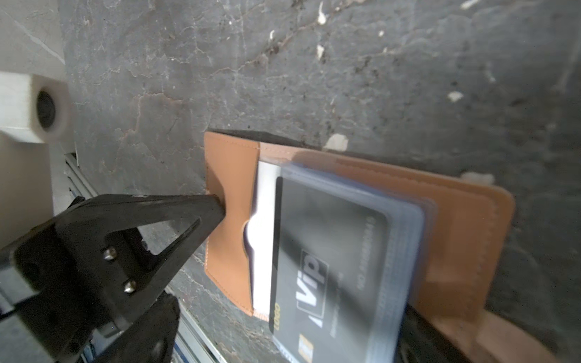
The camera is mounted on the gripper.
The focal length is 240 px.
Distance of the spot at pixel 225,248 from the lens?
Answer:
The spot at pixel 225,248 sits about 0.162 m away.
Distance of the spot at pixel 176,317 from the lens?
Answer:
The spot at pixel 176,317 sits about 0.093 m away.
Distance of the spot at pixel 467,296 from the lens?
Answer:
The spot at pixel 467,296 sits about 0.084 m away.
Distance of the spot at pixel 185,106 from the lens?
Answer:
The spot at pixel 185,106 sits about 0.174 m away.
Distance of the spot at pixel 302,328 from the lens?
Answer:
The spot at pixel 302,328 sits about 0.116 m away.
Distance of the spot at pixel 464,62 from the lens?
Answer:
The spot at pixel 464,62 sits about 0.075 m away.
